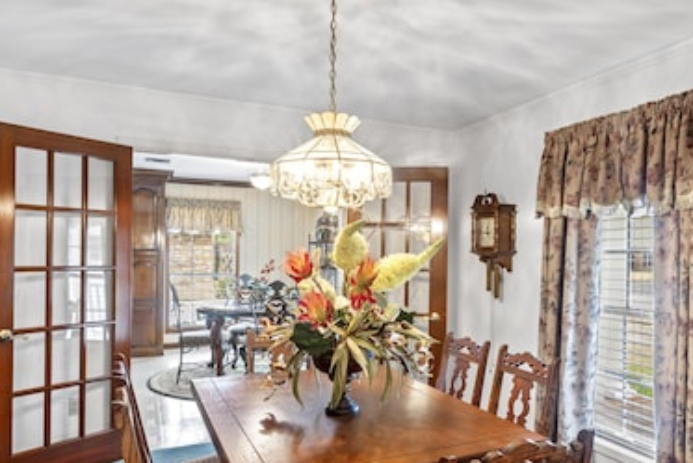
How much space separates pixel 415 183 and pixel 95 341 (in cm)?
258

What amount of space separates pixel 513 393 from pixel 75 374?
2.77 m

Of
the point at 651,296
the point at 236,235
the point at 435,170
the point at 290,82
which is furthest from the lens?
the point at 236,235

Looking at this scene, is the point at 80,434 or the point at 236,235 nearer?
the point at 80,434

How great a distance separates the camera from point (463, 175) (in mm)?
4581

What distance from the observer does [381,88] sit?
364 centimetres

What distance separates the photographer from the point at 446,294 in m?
4.46

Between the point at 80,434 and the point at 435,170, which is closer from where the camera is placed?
the point at 80,434

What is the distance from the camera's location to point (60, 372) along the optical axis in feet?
11.8

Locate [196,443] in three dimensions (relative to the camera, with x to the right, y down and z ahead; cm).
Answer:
(-110, 158, 413)

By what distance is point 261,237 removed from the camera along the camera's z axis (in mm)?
9006

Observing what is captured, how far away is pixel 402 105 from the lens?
403 centimetres

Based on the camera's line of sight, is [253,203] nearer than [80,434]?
No

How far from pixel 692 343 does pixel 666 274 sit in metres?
0.39

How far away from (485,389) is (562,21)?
2.76 meters

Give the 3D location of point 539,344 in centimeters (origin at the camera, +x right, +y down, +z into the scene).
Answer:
(128, 75, 346)

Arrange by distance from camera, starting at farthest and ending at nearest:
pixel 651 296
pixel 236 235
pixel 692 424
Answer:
pixel 236 235, pixel 651 296, pixel 692 424

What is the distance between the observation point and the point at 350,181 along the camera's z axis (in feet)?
7.78

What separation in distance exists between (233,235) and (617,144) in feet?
22.1

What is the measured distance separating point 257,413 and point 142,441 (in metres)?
0.63

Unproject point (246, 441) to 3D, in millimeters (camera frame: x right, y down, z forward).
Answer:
(-345, 743, 1939)

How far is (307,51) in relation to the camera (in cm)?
309

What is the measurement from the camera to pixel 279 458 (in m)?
1.77
